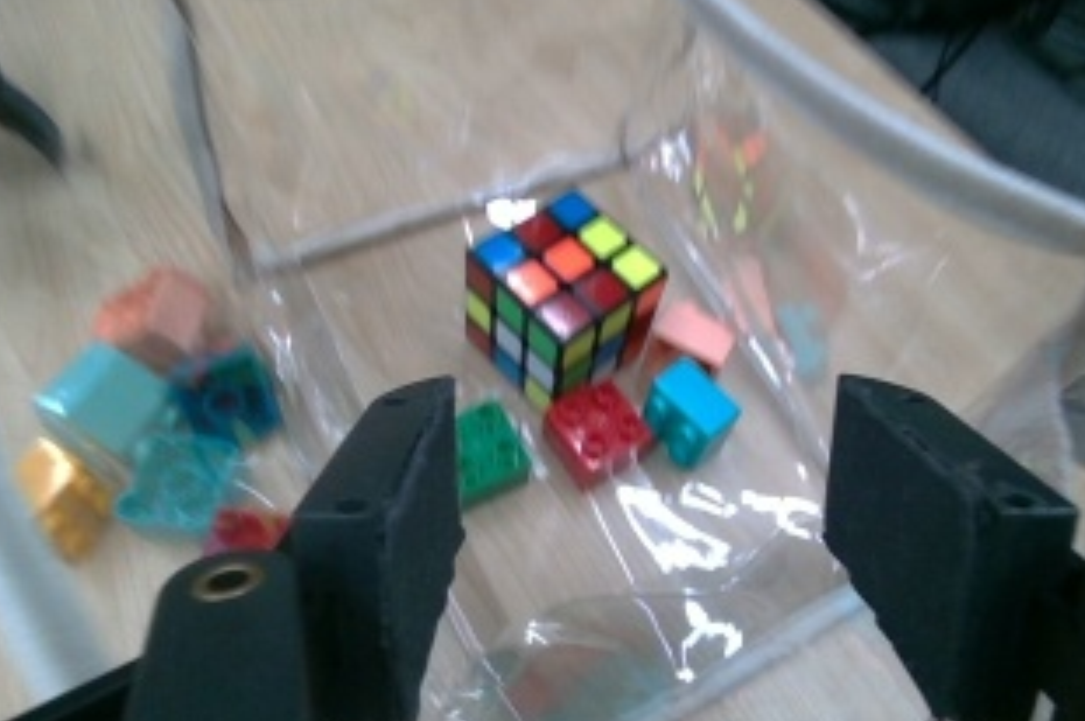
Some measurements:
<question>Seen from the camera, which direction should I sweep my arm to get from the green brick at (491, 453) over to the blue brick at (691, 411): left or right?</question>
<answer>right</answer>
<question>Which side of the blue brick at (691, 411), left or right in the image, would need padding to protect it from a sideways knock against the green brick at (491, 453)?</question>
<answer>left</answer>
